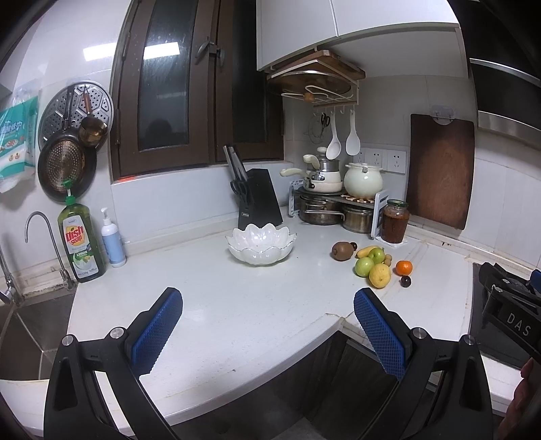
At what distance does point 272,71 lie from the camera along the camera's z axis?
0.669m

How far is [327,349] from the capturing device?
1.254 feet

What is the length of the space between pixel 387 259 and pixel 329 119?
614mm

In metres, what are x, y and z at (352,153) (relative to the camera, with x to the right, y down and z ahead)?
(0.333, -0.302, 0.737)

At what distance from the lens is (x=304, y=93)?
64.3 centimetres

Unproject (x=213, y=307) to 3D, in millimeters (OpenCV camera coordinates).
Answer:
(-110, 157, 392)

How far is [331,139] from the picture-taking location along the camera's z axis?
2.622 feet

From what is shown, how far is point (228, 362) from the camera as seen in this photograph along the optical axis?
0.269m

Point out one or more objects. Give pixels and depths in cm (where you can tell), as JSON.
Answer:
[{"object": "yellow citrus", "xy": [379, 275], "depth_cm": 41.0}, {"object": "petal-edged bowl", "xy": [259, 248]}, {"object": "dark plum", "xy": [406, 281], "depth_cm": 41.1}]

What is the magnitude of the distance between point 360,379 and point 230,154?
2.466ft

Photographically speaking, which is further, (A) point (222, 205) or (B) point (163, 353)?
(A) point (222, 205)

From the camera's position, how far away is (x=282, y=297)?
0.423 metres

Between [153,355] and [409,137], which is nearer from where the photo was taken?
[153,355]

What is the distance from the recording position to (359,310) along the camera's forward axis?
0.326 feet

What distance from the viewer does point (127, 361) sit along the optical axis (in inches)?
2.09

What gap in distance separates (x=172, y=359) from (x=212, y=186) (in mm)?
602

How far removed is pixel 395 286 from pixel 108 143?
0.917 metres
